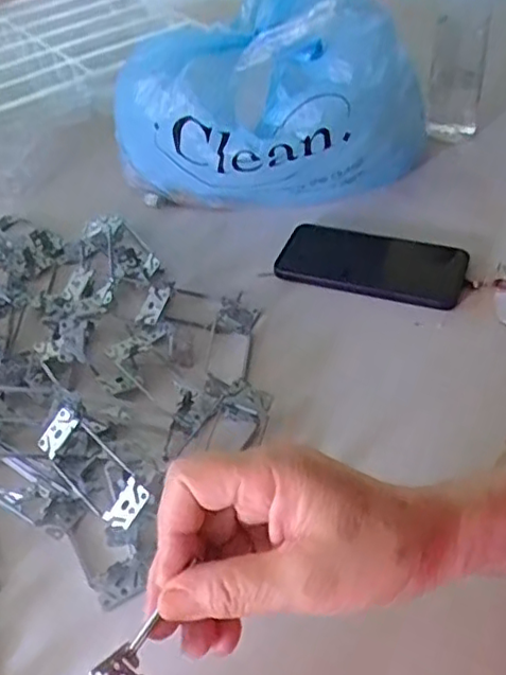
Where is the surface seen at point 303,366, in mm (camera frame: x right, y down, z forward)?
(43, 24, 567)

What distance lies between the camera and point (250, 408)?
495mm

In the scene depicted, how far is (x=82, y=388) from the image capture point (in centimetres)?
53.9

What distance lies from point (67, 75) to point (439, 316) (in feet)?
1.74

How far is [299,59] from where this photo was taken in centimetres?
63.3

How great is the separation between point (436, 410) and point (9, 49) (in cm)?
71.1

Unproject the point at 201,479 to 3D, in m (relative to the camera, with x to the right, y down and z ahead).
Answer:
(-0.022, 0.062, 0.289)

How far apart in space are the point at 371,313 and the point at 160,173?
0.28 meters

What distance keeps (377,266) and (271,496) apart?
44.8 cm

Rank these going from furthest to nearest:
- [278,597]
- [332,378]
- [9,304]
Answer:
[9,304] → [332,378] → [278,597]

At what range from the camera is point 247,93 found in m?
0.63

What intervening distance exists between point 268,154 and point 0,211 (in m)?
0.36

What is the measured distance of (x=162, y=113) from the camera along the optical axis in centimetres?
62.8

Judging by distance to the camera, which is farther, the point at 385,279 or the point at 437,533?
the point at 385,279

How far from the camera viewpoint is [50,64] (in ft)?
2.67

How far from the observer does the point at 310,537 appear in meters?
0.28

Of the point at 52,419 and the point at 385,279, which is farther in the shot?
the point at 385,279

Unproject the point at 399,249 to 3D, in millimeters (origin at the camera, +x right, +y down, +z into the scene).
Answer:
(146, -87, 665)

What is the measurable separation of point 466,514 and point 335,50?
480mm

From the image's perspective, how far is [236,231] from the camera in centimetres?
69.0

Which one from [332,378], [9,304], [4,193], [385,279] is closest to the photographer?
[332,378]

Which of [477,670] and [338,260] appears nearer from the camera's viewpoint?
[477,670]

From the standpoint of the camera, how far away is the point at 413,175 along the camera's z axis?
76.4cm
